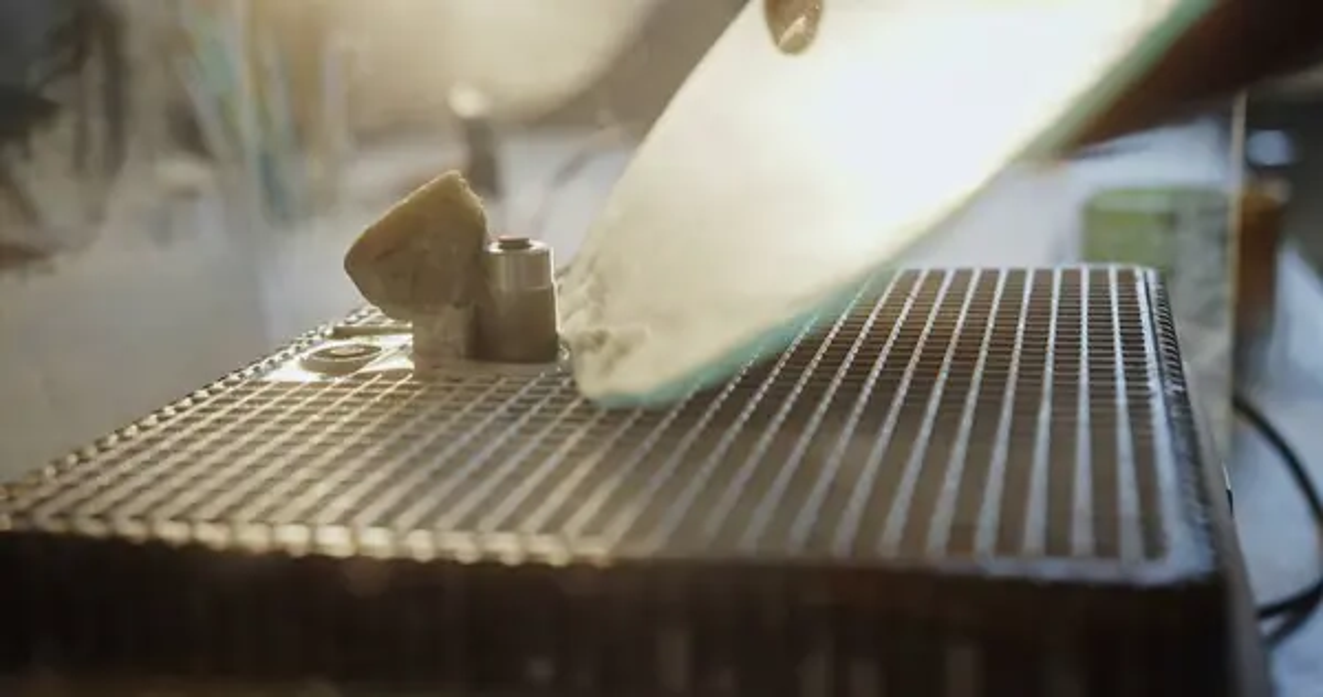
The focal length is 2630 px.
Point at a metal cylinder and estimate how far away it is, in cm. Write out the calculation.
Location: (519, 303)
Opposite edges: (517, 239), (519, 362)
Size in the image = √((519 − 517)² + (362 − 239)²) = 123 px
Real size ≈ 3.1 cm
Distance = focal length × real size ÷ size in the image = 2630 × 3.1 ÷ 123 = 66.3 cm
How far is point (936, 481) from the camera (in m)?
0.55
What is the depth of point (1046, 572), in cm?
50.1
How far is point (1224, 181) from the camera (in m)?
0.86
